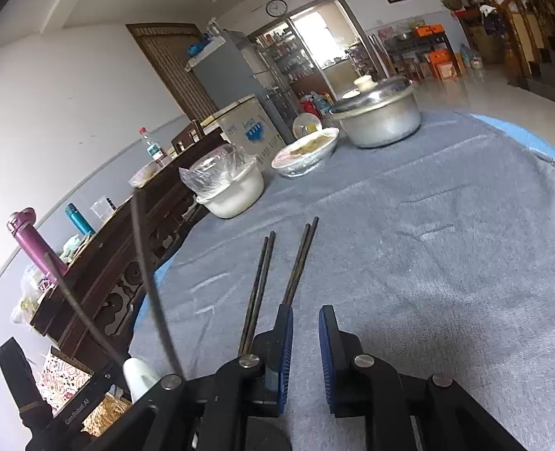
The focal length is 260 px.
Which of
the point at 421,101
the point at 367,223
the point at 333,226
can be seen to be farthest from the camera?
the point at 421,101

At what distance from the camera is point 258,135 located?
226.4cm

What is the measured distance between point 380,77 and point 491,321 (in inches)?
194.14

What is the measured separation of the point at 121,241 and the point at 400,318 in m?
0.625

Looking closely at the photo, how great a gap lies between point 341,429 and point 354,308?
120mm

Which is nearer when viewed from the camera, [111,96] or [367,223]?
[367,223]

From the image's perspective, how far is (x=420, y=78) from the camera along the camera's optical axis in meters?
3.242

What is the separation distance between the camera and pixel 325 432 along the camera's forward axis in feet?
0.495

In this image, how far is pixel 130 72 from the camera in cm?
188.1

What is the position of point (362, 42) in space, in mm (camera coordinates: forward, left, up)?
(3513, -1403, 3324)

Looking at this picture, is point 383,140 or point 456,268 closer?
point 456,268

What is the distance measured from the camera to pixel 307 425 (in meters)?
0.163

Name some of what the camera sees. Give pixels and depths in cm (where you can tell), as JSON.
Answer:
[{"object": "white spoon", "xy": [139, 371], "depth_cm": 13.5}, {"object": "holder", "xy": [265, 450]}]

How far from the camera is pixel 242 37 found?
273.1 cm

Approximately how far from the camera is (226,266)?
17.69 inches

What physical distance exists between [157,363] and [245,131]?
2.026m

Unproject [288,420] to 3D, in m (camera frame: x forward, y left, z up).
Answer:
(0.175, -0.005, -0.170)

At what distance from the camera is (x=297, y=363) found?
22.1 cm
